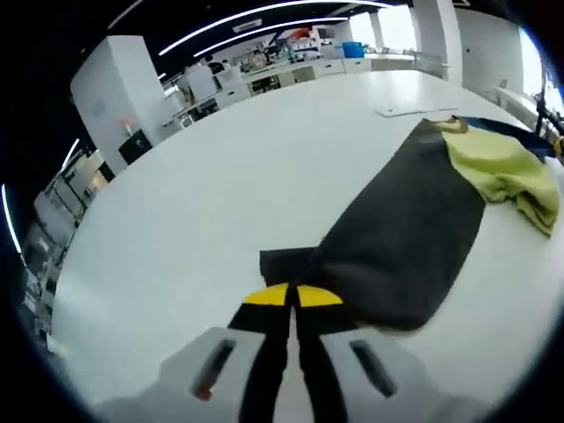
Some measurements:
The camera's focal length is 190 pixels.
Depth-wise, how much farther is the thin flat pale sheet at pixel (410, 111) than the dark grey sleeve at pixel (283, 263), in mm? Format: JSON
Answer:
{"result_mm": 161}
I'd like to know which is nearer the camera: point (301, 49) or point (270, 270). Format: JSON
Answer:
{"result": "point (270, 270)"}
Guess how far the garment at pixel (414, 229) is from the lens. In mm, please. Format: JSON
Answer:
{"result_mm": 140}
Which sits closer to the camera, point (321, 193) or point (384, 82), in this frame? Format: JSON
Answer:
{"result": "point (321, 193)"}
